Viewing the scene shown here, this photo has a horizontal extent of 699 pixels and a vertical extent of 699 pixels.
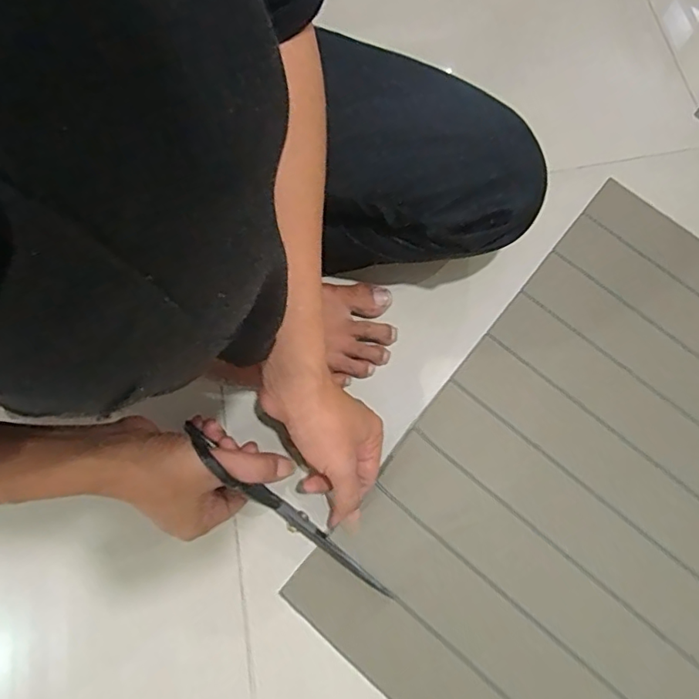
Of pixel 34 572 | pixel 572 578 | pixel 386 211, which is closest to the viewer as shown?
pixel 386 211

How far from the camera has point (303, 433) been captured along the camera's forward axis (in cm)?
43.6

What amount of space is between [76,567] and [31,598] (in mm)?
42

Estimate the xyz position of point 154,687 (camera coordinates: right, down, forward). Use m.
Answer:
(-0.154, 0.274, 0.496)

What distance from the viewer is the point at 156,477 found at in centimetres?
41.9

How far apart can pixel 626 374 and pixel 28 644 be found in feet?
1.92

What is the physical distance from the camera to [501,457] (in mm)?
509

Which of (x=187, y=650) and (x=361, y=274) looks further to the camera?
(x=361, y=274)

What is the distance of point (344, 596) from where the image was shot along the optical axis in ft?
1.62

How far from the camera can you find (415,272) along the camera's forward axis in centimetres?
55.4

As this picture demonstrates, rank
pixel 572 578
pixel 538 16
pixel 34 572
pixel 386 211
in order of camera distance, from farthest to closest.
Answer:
pixel 538 16 > pixel 34 572 > pixel 572 578 > pixel 386 211

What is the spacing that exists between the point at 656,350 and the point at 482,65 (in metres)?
0.41

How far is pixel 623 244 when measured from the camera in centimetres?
54.6

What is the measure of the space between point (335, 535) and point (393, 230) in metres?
0.27

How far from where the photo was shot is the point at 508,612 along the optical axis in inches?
18.72

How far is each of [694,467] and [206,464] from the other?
43.9 cm

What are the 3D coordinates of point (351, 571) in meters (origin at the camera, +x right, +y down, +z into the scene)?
(0.006, 0.190, 0.489)

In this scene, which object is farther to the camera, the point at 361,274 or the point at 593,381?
the point at 361,274

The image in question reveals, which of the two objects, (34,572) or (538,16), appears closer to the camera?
(34,572)

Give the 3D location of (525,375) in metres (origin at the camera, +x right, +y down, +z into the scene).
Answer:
(0.180, 0.025, 0.526)

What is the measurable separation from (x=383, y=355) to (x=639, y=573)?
1.000ft

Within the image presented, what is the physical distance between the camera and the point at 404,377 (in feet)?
1.75

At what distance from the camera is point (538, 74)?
62.5 cm
